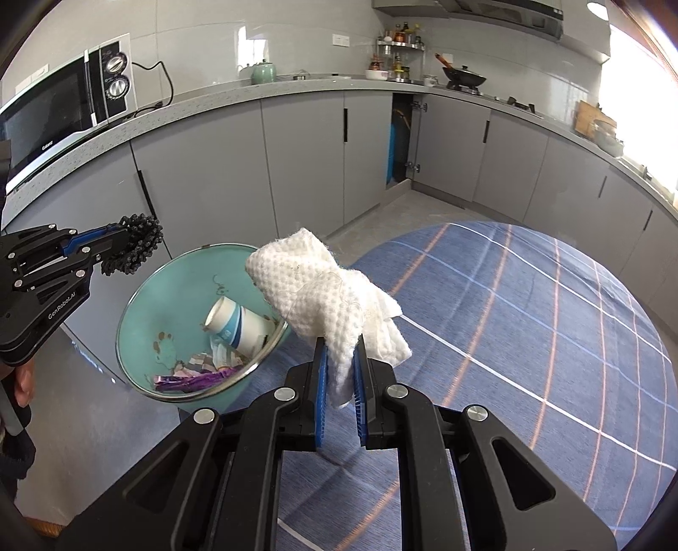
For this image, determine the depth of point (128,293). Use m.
approximately 0.563 m
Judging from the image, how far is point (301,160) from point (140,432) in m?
approximately 1.129 m
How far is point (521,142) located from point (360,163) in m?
approximately 1.000 m
